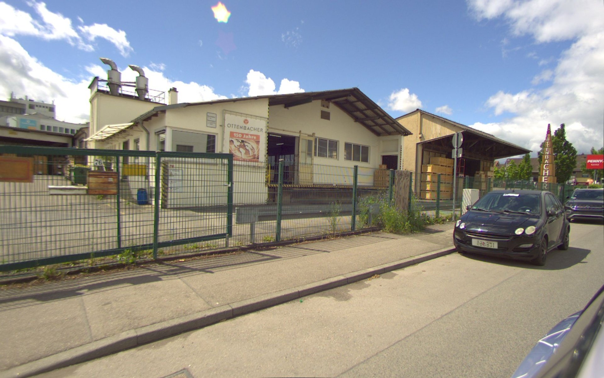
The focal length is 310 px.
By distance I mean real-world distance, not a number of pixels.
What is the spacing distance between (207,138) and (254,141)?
4366mm

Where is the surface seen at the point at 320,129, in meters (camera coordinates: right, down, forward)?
(1.43, -3.50, 20.23)

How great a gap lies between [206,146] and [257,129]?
567cm

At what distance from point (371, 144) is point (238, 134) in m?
12.7

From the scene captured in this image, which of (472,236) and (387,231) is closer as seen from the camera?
(472,236)

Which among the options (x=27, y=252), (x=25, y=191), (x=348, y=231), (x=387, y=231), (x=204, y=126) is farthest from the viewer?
(x=204, y=126)

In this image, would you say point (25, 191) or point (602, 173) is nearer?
point (25, 191)

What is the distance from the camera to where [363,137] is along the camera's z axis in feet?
75.9

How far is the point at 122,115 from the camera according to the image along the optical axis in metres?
23.6

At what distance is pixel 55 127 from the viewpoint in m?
76.5

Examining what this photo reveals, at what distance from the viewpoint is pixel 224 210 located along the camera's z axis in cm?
1175

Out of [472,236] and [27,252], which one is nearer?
[27,252]

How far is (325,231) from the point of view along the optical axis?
789cm

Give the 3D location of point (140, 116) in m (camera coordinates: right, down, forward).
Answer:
(-6.72, -2.85, 13.33)

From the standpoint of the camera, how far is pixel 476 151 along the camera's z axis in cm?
3386

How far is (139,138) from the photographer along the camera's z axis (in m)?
15.0

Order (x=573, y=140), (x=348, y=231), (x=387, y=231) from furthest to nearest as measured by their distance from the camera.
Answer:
1. (x=573, y=140)
2. (x=387, y=231)
3. (x=348, y=231)

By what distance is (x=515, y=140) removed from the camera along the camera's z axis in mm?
36020

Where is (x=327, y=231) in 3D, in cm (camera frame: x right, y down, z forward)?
(76, 111, 791)

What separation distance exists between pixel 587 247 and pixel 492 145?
33649 millimetres

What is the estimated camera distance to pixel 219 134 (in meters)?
13.5

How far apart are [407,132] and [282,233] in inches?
729

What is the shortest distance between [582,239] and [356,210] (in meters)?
6.84
